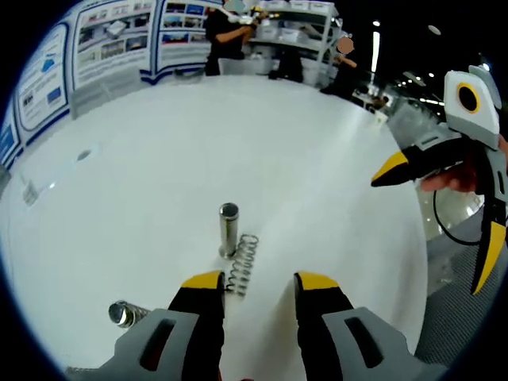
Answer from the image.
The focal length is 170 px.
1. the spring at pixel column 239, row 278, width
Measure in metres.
0.017 meters
